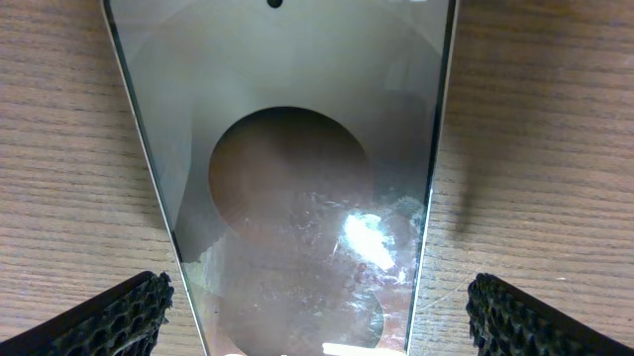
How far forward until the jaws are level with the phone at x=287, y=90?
0.8 cm
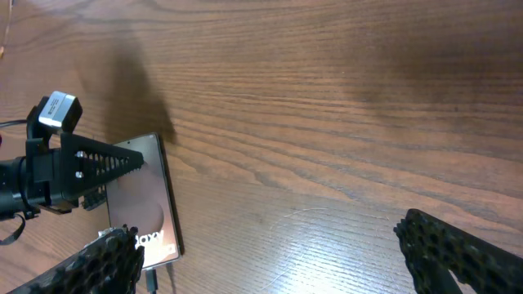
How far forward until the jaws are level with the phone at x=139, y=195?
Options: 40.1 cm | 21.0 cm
21.0 cm
